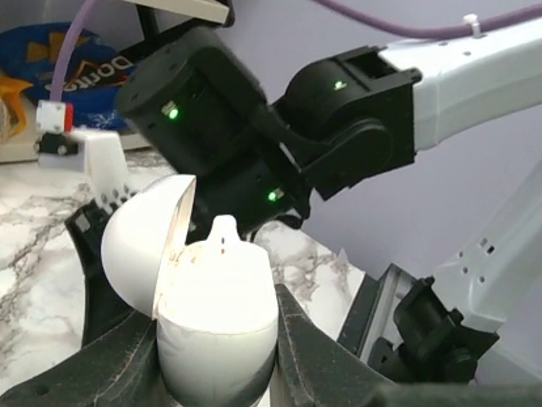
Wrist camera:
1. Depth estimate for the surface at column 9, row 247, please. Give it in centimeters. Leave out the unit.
47.9
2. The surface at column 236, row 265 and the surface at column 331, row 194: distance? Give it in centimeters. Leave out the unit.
21.2
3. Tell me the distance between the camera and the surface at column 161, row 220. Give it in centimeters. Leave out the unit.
11.6
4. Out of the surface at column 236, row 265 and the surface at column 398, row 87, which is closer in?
surface at column 236, row 265
